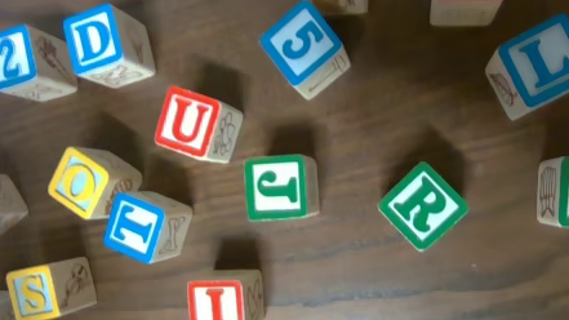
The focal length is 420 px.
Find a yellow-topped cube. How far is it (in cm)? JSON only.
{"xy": [92, 176], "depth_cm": 21.9}
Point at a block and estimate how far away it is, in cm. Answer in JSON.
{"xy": [539, 67], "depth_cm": 17.5}
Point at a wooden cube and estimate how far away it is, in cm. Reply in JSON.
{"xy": [227, 312], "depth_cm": 20.9}
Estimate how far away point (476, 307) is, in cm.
21.5
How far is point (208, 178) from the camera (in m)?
0.239
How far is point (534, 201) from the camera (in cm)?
20.7
